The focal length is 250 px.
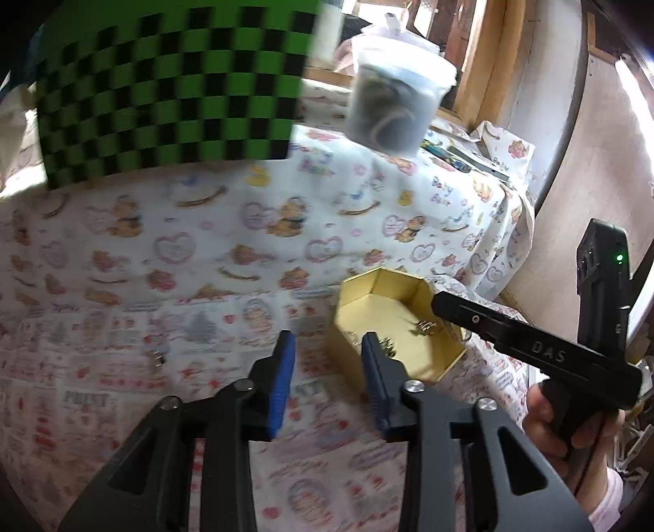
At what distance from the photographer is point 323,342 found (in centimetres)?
21.7

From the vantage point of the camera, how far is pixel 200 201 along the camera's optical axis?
0.159 m

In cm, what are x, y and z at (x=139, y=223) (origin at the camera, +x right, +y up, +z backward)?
(-14.0, 3.7, -14.9)

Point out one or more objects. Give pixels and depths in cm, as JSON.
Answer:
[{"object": "printed cloth", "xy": [204, 266], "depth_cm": 20.2}]

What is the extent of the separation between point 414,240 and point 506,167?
0.237 meters

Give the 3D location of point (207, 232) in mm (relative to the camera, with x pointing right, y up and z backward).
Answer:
(-92, 32, -180)

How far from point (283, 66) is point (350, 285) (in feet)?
0.612

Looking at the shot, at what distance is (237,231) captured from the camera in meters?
0.188

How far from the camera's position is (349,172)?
18.3 centimetres

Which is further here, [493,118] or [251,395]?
[493,118]

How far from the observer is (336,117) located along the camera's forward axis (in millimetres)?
241

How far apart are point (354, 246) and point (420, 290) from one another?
86mm

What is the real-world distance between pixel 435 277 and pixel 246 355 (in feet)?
0.870

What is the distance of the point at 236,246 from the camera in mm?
199

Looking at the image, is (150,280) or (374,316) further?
(374,316)

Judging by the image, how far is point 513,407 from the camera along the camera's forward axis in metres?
0.186

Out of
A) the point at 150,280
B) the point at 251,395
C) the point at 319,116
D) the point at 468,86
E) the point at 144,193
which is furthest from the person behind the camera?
the point at 468,86

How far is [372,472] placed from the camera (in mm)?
136
